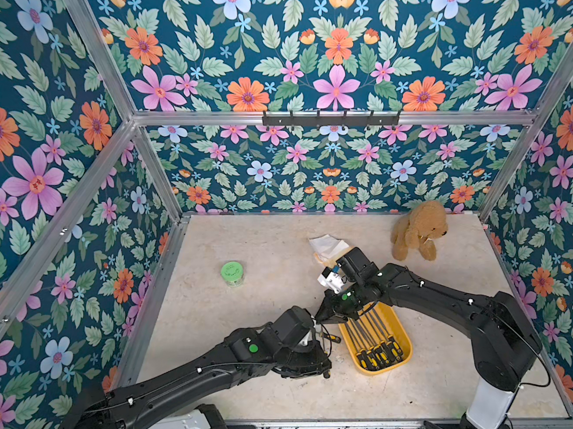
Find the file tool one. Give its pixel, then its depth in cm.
(395, 347), 88.5 cm
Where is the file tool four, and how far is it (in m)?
(380, 351), 0.869 m
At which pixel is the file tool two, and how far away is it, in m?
(388, 348), 0.885 m
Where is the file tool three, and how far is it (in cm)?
(379, 345), 89.7 cm
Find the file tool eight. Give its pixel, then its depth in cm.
(336, 340), 90.0 cm
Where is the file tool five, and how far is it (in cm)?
(373, 352), 88.0 cm
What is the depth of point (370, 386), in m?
0.837
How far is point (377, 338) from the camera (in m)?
0.913
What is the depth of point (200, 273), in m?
1.062
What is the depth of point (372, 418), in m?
0.796
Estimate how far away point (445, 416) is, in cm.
79.2
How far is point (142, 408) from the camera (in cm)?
43.4
